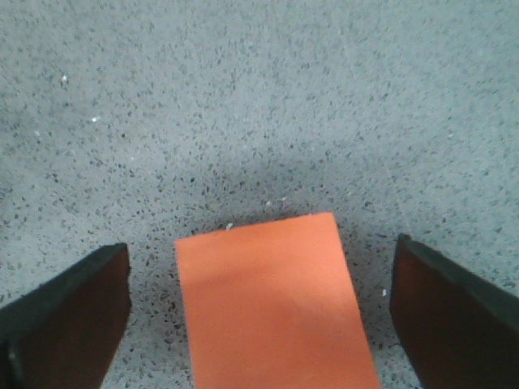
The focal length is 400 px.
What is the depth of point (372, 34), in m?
0.26
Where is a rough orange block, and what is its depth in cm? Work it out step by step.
Location: (274, 323)
Opposite edges: (188, 324), (355, 300)
Size in the image = √((355 − 188)² + (324 − 300)²) = 169 px
True size ≈ 5.6 cm
Distance from the camera = focal length × true size ÷ size in the image = 400 × 5.6 ÷ 169 = 13.3 cm
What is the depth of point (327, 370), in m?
0.13
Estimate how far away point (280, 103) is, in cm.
23.6
